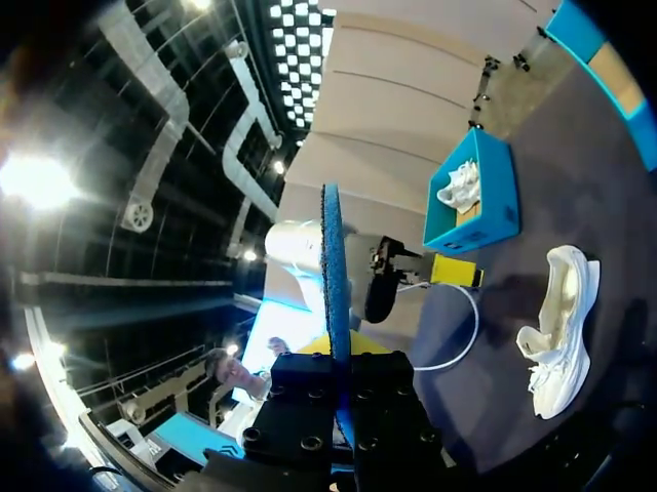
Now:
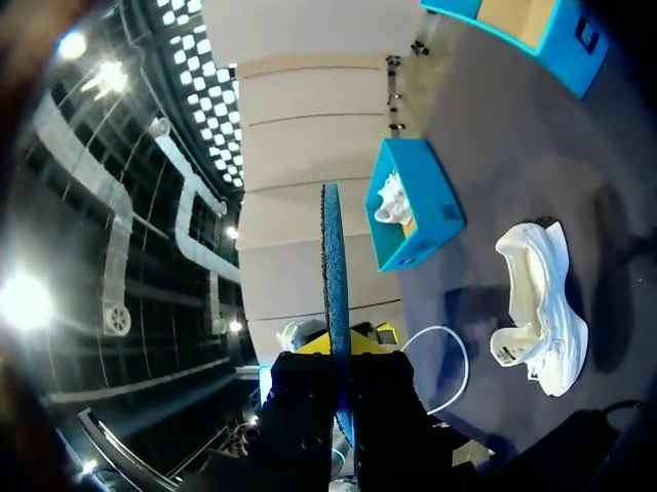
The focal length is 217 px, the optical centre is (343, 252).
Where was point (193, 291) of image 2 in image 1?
[222, 210]
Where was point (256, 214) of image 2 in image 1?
[313, 155]
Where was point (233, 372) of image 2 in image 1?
[231, 297]
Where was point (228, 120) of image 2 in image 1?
[308, 62]
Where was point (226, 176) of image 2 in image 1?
[290, 113]
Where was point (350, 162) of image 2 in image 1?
[419, 140]
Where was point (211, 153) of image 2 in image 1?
[283, 87]
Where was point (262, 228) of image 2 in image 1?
[315, 169]
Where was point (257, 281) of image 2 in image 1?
[294, 218]
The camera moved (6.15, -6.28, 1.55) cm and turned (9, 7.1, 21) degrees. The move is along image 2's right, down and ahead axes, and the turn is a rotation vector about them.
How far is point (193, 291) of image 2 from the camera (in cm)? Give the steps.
Same point in image 1: (222, 210)
Lens distortion: too large to triangulate
Estimated depth ~ 457.3 cm
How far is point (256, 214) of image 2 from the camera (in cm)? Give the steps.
Same point in image 1: (313, 155)
Lens distortion: too large to triangulate
Estimated depth ~ 206.7 cm
